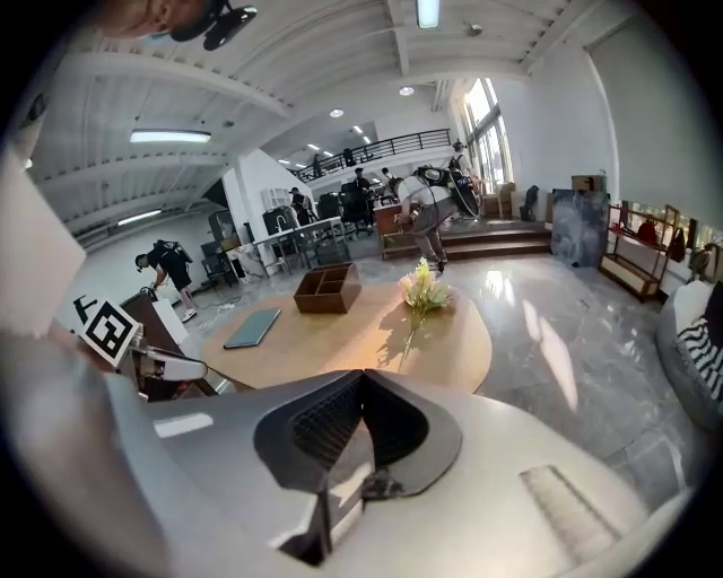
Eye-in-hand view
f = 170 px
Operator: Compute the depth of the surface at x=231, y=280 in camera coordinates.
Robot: 356.3 cm
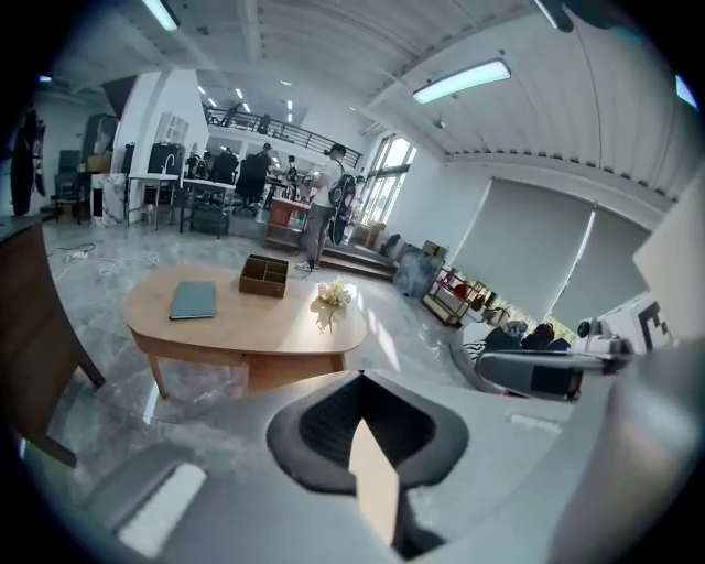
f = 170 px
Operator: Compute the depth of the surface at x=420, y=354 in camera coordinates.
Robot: 142.0 cm
